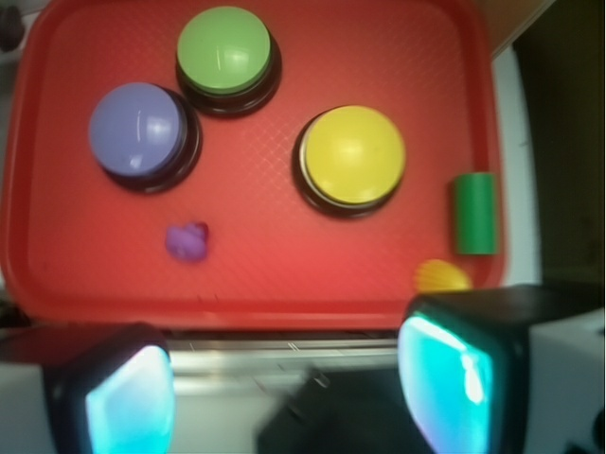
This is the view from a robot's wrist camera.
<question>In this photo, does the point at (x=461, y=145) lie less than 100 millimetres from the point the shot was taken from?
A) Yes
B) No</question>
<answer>B</answer>
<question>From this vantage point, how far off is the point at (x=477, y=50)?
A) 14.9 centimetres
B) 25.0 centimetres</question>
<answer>B</answer>
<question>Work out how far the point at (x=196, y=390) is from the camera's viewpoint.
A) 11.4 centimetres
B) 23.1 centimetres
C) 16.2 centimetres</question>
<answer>B</answer>
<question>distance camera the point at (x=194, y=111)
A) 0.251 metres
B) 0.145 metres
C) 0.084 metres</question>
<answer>A</answer>
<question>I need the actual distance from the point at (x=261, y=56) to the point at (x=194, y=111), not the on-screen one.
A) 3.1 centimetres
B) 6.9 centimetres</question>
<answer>B</answer>
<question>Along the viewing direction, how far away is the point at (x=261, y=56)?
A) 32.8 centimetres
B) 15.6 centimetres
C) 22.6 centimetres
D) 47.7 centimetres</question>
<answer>C</answer>
